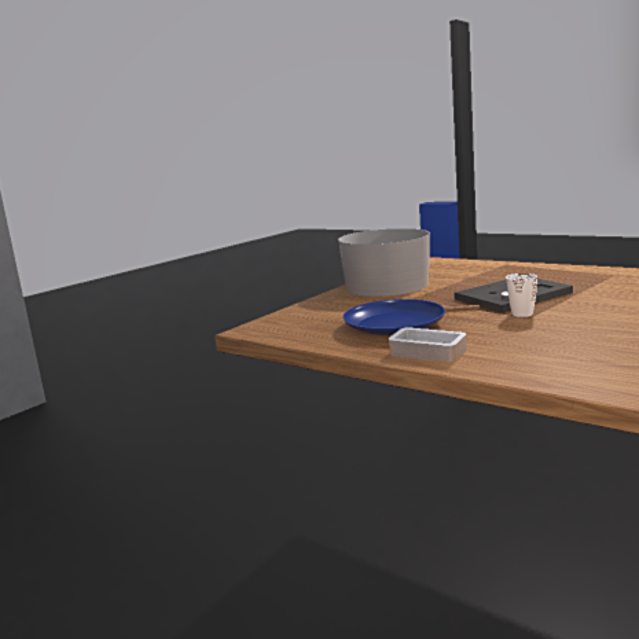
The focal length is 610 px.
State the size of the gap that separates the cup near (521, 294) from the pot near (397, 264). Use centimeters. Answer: 23.4 cm.
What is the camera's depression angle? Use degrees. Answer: 16 deg.
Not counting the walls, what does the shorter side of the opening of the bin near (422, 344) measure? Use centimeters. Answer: 4.4 cm.
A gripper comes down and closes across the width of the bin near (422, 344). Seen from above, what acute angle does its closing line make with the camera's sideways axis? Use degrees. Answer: 56 deg.
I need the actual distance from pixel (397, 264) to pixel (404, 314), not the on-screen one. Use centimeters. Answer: 16.3 cm.
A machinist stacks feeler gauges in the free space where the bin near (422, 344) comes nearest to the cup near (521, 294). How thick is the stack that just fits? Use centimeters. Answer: 16.5 cm.
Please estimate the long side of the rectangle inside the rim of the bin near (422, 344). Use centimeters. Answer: 8.6 cm.
